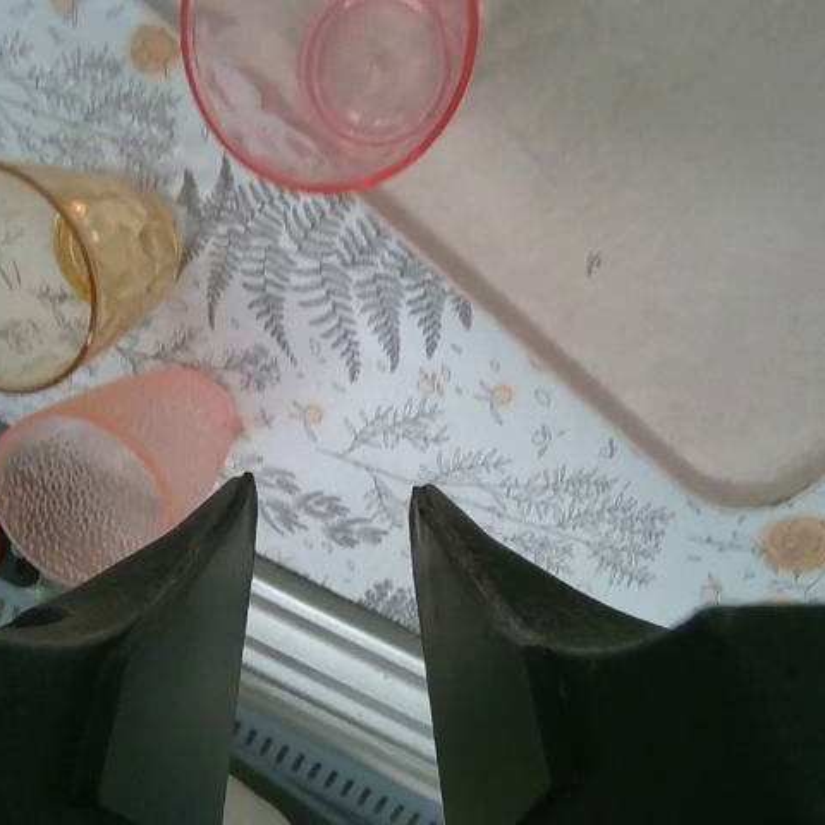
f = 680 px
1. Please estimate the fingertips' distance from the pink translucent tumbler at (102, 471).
0.127 m
